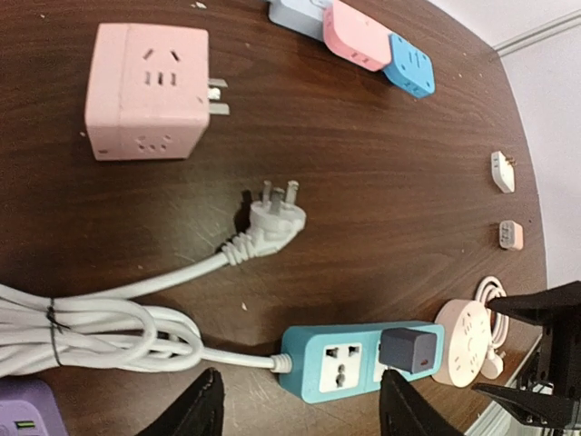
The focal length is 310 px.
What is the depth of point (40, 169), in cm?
13.5
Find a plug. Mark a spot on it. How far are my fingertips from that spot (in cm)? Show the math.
Where the fingertips would meet: at (301, 385), depth ≈ 9.3 cm
Plug: at (277, 220), depth ≈ 17.8 cm
Ahead = object depth - fingertip depth = 17.8 - 9.3 = 8.5 cm
Right of the fingertips ≈ -1.4 cm
Down from the fingertips ≈ -5.7 cm
Distance = √(ahead² + right² + down²) = √(8.5² + (-1.4)² + (-5.7)²) = 10.3 cm
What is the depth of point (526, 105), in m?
0.59
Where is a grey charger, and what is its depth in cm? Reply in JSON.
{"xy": [300, 15], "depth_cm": 21.9}
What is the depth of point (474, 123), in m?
0.41
